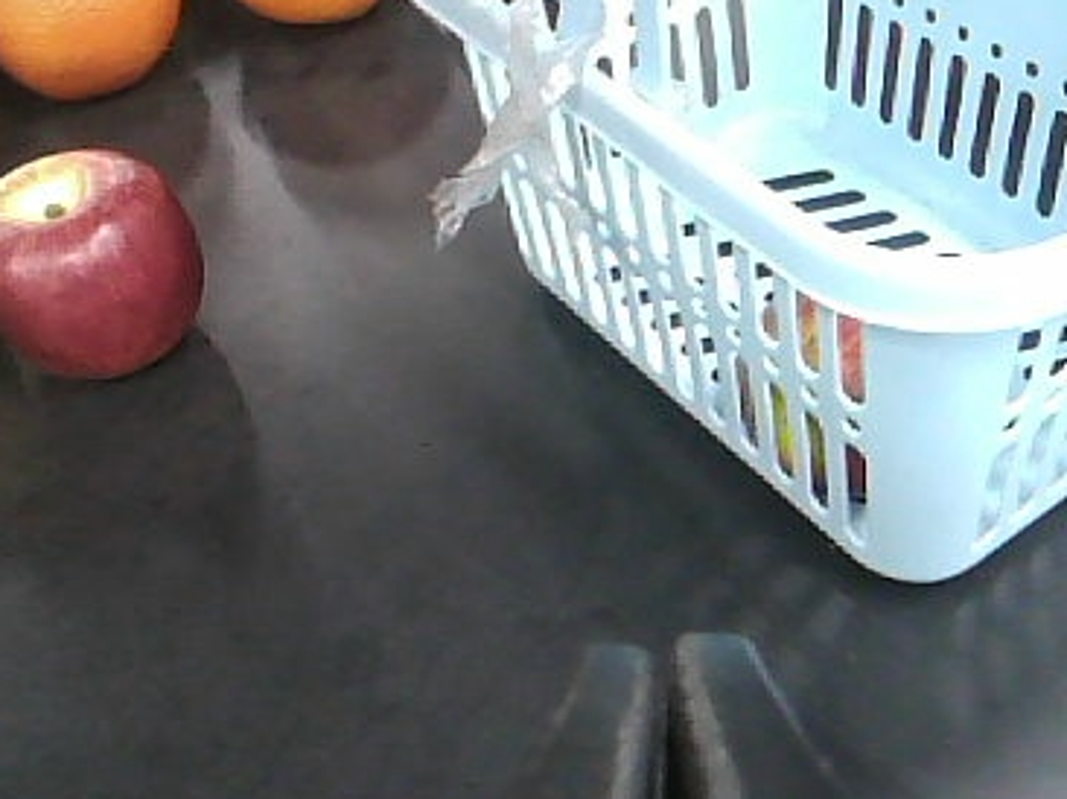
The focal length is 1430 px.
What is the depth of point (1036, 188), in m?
0.524
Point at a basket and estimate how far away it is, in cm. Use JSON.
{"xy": [905, 103], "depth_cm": 56.1}
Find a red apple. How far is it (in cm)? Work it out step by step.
Position in the image: (83, 249)
Endpoints: (32, 160), (137, 369)
Apparent size = √((137 - 32)² + (369 - 160)²) = 234 px
Real size ≈ 8.4 cm
Depth = focal length · real size / apparent size = 1430 · 8.4 / 234 = 51.3 cm
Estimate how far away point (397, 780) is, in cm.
41.5
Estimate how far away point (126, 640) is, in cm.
45.6
